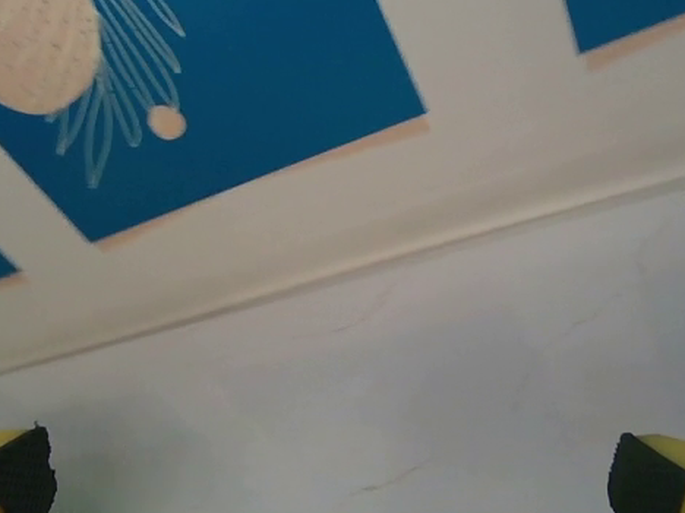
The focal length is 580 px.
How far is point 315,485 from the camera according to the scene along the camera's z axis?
421 millimetres

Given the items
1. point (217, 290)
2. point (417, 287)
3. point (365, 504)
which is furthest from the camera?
point (217, 290)

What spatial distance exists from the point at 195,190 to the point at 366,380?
10.48 inches

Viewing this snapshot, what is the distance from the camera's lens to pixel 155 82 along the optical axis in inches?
20.25

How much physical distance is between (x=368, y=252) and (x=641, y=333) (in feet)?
0.92

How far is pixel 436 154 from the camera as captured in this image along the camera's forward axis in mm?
521

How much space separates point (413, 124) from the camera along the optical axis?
507mm

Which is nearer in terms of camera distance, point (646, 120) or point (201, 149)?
point (646, 120)

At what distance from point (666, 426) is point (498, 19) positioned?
30.6cm

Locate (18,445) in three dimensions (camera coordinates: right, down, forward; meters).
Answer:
(-0.049, 0.028, 0.084)

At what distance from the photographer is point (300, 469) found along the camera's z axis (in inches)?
17.22

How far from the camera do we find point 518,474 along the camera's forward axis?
35.7 cm

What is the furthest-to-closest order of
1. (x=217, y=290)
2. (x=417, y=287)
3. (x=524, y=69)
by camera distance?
(x=217, y=290) → (x=417, y=287) → (x=524, y=69)

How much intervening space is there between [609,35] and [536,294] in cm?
20.4

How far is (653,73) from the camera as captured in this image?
0.45 meters

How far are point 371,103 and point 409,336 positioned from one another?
204 mm

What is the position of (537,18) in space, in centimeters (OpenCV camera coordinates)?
(14.7, -18.0, 43.6)

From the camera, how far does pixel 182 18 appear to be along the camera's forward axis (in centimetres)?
47.3

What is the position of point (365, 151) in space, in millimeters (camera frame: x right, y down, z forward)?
(21, -97, 531)

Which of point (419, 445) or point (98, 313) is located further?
point (98, 313)

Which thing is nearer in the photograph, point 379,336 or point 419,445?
point 419,445

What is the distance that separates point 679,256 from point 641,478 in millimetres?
393

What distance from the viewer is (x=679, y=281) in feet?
1.34
